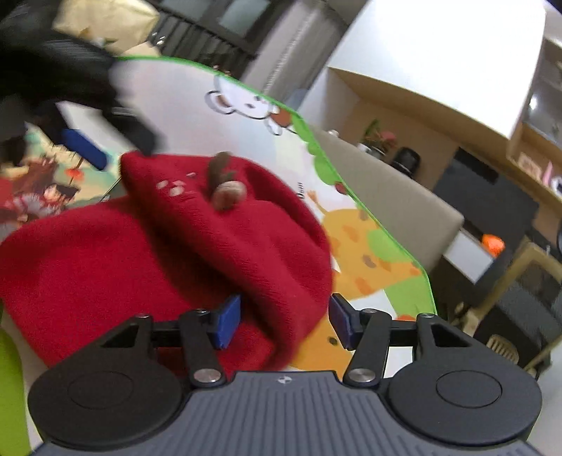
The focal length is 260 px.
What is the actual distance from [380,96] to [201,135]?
179.8 centimetres

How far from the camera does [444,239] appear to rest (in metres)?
1.123

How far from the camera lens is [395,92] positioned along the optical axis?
148.8 cm

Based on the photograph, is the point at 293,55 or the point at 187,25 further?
the point at 293,55

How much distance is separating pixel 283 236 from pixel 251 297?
0.075 m

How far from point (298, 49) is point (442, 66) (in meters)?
1.602

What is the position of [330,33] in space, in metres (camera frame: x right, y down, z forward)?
(0.504, -2.261, 2.203)

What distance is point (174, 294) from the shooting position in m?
0.156

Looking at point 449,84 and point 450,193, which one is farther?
point 450,193

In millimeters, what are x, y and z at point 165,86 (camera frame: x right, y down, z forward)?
(-241, -308, 426)

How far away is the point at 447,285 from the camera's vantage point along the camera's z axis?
1.140 meters

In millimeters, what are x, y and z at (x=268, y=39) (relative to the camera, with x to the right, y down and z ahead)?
(-156, -1994, 2065)

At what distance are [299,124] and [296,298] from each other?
2.003 feet

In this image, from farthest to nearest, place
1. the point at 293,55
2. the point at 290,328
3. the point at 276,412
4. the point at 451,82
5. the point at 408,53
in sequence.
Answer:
the point at 293,55 > the point at 408,53 > the point at 451,82 > the point at 290,328 > the point at 276,412

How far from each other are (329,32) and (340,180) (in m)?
2.597

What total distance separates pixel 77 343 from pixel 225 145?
462 mm

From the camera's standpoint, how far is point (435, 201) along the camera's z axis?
1.154 metres

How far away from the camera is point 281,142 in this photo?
0.603 meters

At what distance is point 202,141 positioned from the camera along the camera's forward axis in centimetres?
46.8

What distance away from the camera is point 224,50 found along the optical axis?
1998mm

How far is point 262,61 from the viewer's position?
7.158 ft

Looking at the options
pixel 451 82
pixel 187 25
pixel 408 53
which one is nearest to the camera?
pixel 451 82

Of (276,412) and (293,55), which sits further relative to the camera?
(293,55)
